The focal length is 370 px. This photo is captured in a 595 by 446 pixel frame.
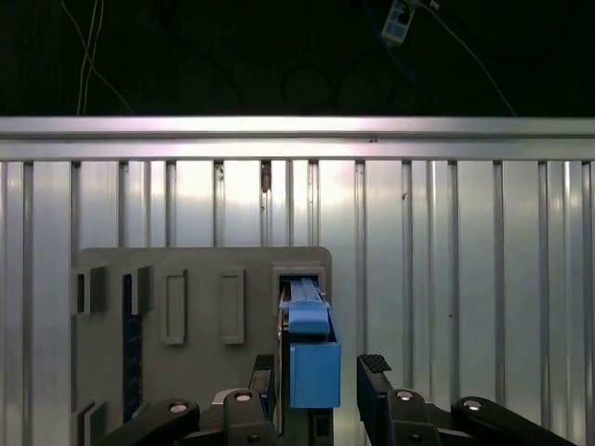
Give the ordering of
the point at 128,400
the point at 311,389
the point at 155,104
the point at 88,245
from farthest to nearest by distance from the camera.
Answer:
the point at 155,104, the point at 88,245, the point at 128,400, the point at 311,389

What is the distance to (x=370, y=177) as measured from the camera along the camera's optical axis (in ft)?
1.028

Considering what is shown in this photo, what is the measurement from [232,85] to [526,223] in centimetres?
99.6

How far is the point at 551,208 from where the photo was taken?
31.7cm

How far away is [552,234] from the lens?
12.47 inches

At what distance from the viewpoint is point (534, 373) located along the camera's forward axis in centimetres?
31.4

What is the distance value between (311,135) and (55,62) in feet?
3.891

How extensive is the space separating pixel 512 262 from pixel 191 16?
1173mm

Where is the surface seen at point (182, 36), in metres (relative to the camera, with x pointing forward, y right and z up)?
(1.124, -0.346, 0.586)

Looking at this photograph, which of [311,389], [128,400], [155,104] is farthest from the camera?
[155,104]

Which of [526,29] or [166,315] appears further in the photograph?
[526,29]

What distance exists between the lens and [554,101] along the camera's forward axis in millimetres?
1167

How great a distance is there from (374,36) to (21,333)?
117.8 centimetres

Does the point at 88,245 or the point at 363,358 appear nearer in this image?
the point at 363,358

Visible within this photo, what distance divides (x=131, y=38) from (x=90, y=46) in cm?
12.9

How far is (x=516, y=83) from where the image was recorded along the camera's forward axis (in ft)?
3.820

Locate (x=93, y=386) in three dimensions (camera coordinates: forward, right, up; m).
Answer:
(0.297, -0.164, -0.130)

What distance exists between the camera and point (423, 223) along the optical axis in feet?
1.031

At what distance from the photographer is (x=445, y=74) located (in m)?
1.152

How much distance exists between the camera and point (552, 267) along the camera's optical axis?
0.316 meters

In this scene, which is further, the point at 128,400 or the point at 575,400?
the point at 575,400

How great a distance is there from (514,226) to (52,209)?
394 millimetres

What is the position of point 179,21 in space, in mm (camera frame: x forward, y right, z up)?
(1125, -355, 632)
